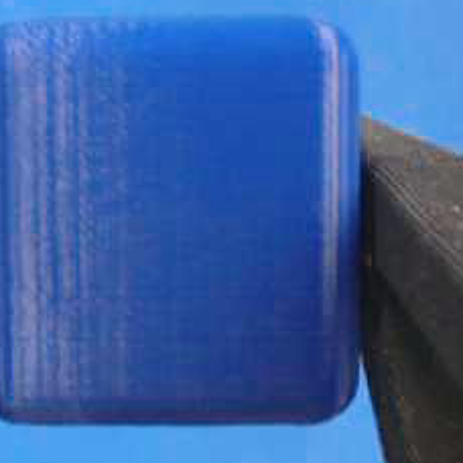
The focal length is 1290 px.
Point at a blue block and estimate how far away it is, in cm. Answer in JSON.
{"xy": [165, 163], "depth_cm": 12.6}
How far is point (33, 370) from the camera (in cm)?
12.6
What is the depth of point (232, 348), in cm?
12.6
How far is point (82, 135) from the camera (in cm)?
12.6
